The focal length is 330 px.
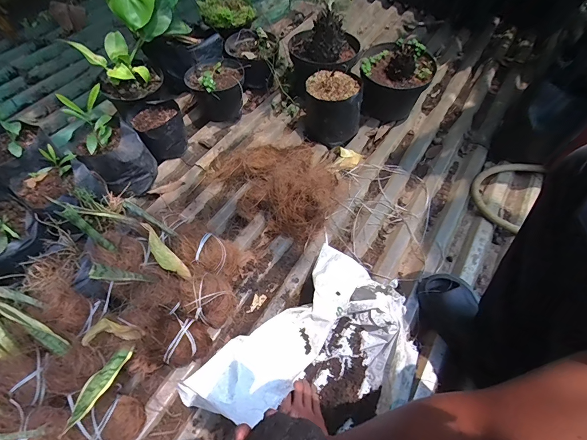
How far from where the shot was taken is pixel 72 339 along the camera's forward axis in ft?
1.828

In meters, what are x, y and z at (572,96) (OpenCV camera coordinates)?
(0.664, -0.294, 0.779)

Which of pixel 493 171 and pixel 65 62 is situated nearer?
pixel 493 171

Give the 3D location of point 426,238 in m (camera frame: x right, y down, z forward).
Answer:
(0.332, 0.045, 0.817)

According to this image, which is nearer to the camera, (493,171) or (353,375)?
(353,375)

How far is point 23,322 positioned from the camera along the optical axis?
0.491 meters

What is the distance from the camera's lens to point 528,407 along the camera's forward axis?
27.4cm

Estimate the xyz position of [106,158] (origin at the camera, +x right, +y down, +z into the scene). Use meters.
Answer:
(-0.427, -0.142, 0.749)

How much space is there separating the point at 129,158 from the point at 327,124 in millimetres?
523

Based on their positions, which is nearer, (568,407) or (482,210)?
(568,407)

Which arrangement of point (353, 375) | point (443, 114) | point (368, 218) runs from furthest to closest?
point (443, 114), point (368, 218), point (353, 375)

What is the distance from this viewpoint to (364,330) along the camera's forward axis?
2.200 ft

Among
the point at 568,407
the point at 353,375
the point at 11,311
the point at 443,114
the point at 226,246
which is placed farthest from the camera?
the point at 443,114

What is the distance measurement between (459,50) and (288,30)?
28.21 inches

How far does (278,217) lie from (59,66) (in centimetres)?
103.4

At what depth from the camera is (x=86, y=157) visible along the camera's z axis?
2.458 feet

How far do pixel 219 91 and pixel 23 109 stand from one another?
63.6 centimetres

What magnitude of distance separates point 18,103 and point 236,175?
774mm

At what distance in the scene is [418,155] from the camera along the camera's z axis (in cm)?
96.4

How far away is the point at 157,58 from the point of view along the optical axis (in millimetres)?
1002

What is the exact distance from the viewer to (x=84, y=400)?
0.478 meters

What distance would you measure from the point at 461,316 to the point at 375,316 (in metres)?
0.177

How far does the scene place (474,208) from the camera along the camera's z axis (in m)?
0.860
